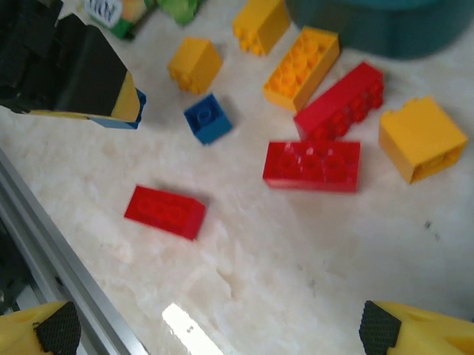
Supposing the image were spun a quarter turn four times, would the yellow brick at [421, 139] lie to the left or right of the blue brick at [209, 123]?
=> Right
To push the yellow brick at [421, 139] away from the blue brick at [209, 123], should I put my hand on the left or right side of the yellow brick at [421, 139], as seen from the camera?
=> Left
